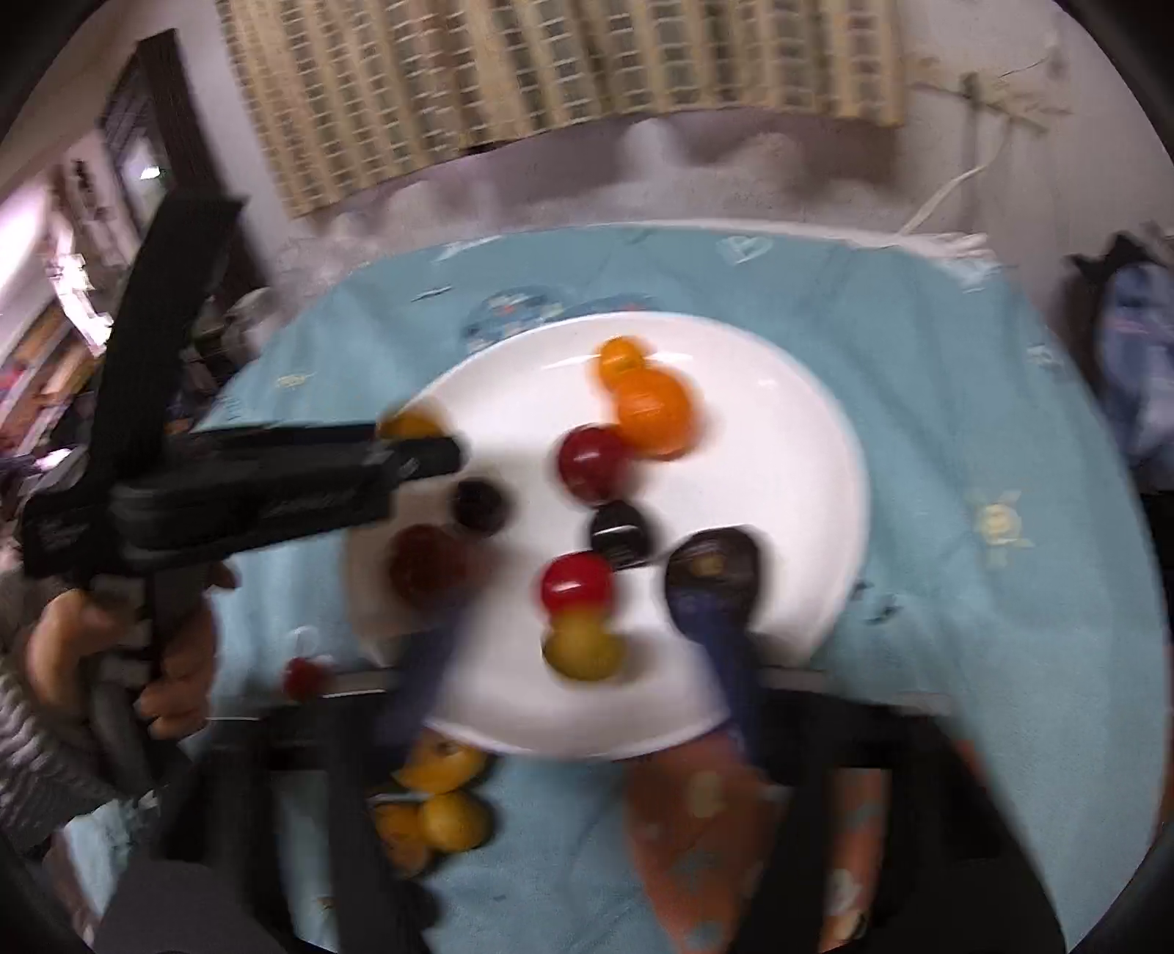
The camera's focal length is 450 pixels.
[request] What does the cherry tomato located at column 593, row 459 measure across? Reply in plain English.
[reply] Best guess: 3.4 centimeters.
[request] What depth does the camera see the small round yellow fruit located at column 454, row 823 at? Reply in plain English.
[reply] Maybe 13.1 centimeters.
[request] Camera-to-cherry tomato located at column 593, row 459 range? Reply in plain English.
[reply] Close to 20.2 centimeters.
